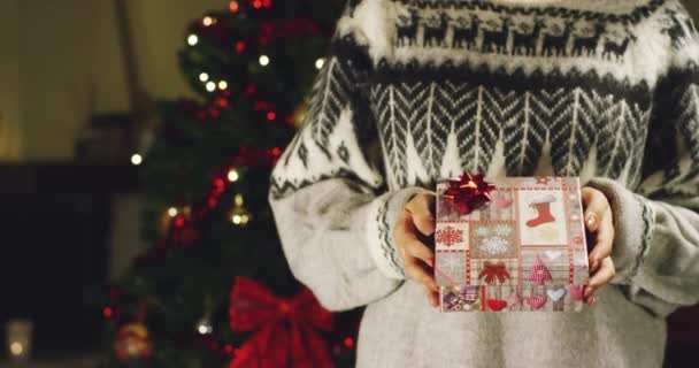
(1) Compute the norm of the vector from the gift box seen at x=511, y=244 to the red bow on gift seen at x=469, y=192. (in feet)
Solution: About 0.3 ft
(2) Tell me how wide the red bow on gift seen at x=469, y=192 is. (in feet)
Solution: About 0.2 ft
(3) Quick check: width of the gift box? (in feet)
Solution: About 0.6 ft
